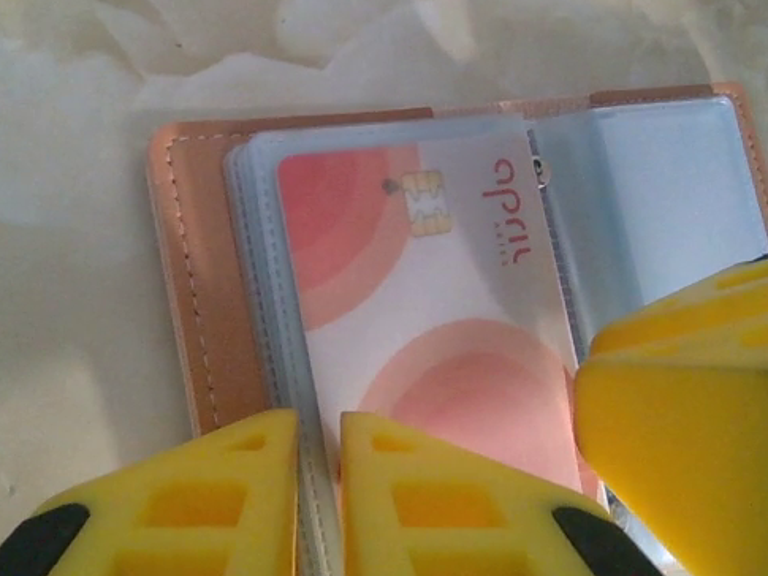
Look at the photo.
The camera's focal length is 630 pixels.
Does the card holder at pixel (198, 288) appear to the left or to the right of the credit cards at pixel (436, 288) in the frame?
A) right
B) left

B) left

which way vertically in the image should the gripper go to back away from the card holder at pixel (198, 288), down or up?
A) up
B) down

B) down

